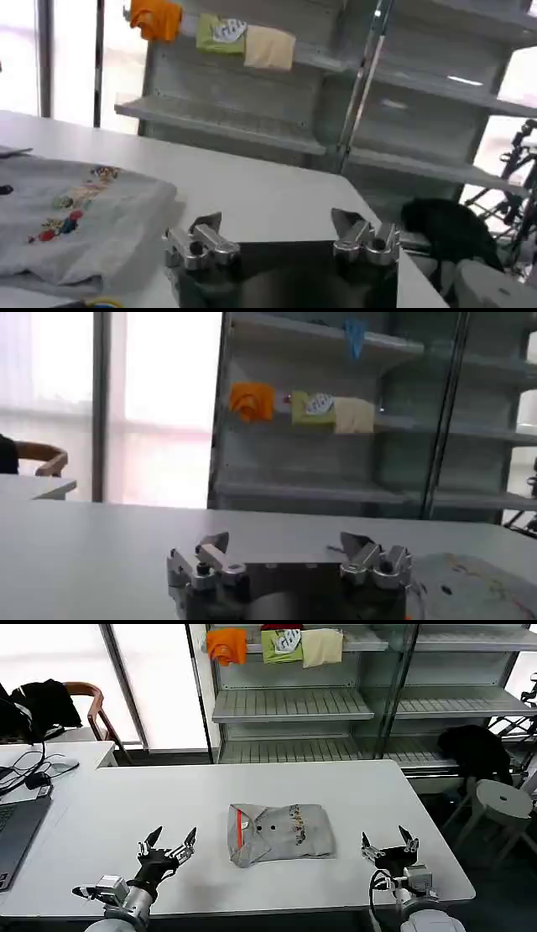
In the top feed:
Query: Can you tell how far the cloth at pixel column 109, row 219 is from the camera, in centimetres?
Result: 29.5 centimetres
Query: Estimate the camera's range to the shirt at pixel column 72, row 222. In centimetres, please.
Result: 28.5 centimetres
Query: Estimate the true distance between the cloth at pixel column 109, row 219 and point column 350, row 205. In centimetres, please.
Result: 40.3 centimetres
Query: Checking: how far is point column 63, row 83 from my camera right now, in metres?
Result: 1.687 metres
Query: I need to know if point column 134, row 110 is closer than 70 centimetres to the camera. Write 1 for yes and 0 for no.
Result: 0
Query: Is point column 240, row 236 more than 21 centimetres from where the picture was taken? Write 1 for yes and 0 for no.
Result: 1
